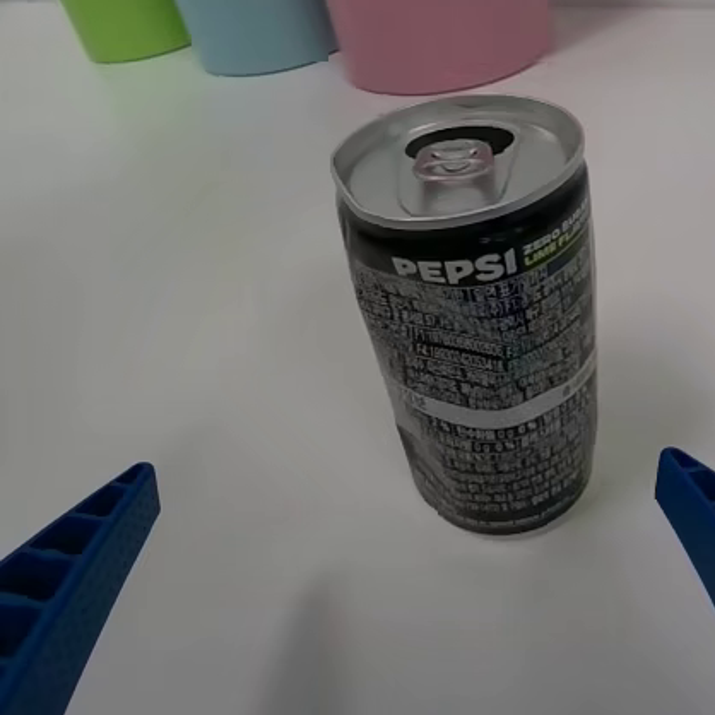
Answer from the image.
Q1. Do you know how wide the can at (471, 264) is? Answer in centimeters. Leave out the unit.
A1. 5.0

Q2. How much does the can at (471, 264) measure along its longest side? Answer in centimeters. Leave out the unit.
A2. 11.1

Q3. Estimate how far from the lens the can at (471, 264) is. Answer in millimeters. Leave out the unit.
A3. 123

